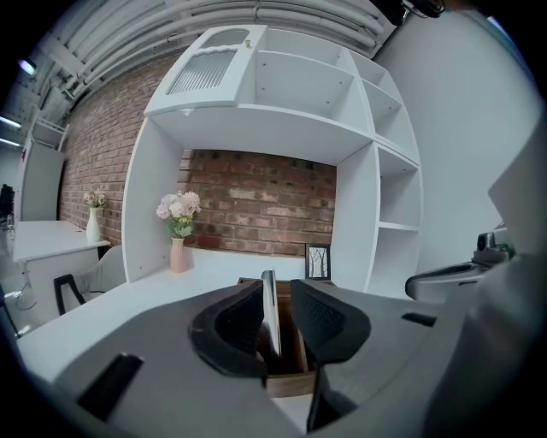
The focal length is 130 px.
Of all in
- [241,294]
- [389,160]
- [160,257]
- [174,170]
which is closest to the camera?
[241,294]

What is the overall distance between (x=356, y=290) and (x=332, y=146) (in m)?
0.481

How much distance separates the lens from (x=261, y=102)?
19.86 inches

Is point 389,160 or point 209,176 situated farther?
point 209,176

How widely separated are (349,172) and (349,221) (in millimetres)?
188

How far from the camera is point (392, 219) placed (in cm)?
46.6

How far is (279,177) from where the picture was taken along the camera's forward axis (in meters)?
0.583

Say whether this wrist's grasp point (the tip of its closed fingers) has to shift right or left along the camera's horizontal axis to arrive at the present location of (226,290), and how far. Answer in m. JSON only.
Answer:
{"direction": "left", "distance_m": 0.040}

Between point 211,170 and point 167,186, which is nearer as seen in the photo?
point 167,186

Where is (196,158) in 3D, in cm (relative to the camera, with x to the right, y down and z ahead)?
(-38.3, -29.2, 54.2)

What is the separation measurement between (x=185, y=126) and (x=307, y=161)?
0.528 m

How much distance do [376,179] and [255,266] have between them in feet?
1.700

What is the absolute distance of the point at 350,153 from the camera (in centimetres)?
40.7

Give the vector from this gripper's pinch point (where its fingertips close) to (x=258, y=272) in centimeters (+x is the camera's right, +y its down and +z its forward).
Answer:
(-7.2, 16.5, 38.6)

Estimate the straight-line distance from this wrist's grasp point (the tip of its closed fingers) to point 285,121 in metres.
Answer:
0.376

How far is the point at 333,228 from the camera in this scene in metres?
0.523

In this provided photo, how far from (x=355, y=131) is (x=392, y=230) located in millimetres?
455

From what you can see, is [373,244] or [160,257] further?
[160,257]

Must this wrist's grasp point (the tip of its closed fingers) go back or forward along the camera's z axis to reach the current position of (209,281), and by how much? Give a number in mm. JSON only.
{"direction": "forward", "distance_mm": 282}

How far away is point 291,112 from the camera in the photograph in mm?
272

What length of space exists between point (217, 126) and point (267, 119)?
165mm

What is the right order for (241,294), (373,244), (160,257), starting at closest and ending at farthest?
(241,294) < (373,244) < (160,257)

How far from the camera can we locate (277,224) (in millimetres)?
586

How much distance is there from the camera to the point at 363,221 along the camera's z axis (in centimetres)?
35.2

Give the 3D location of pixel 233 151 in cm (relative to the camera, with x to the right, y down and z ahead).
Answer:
(-19.3, -31.6, 55.9)

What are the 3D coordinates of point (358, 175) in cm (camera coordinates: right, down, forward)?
(28.6, -14.5, 38.4)

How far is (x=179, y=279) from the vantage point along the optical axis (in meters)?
0.358
